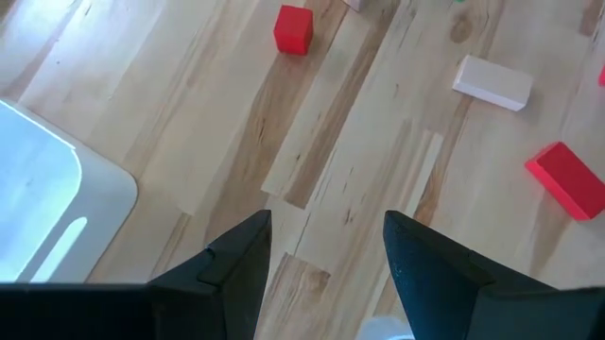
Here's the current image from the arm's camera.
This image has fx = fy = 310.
### Is the plain wooden block @ (496,84) currently positioned right of the claw? (Y/N)
Y

### Horizontally, is the gripper to the left or right of the red block @ (558,168) in the frame?
left

### What's the vertical direction in the image for the gripper to retreat from the plain wooden block @ (496,84)?
down

